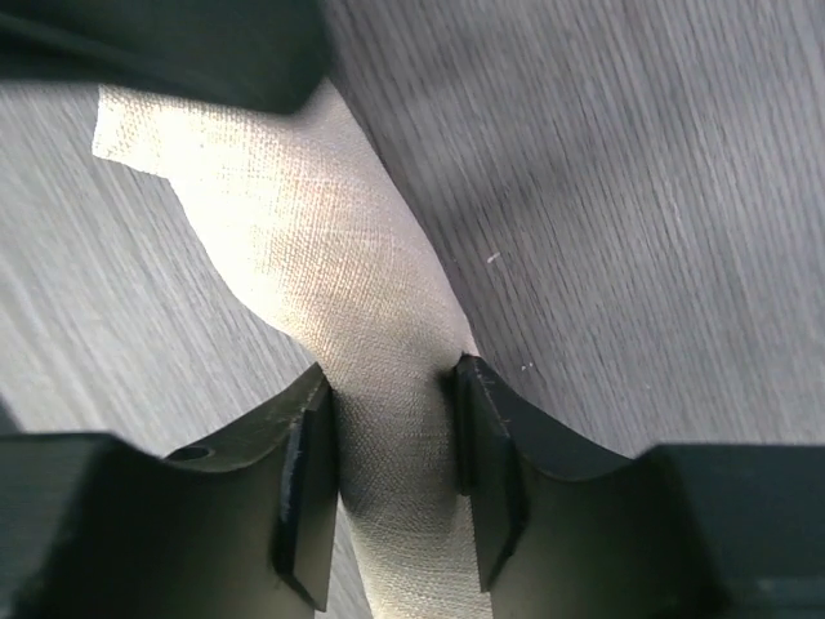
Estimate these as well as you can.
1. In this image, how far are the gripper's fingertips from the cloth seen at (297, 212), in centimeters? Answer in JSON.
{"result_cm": 6.2}
